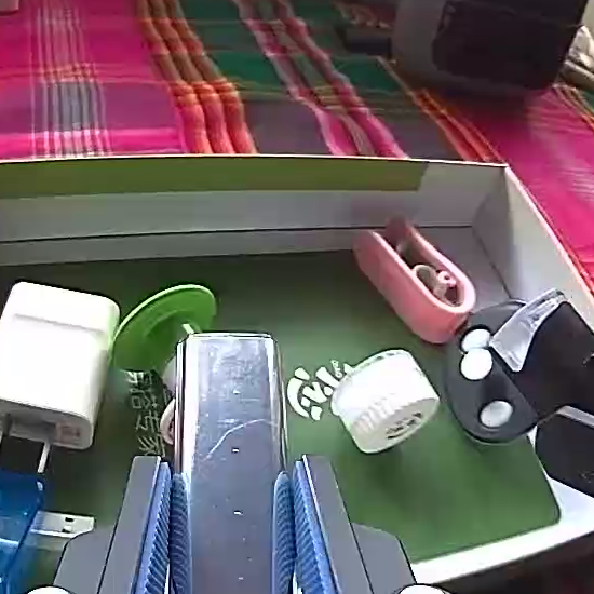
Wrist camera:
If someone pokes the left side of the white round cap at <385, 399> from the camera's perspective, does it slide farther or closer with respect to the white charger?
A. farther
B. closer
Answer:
A
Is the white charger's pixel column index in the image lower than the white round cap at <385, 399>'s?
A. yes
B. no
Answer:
A
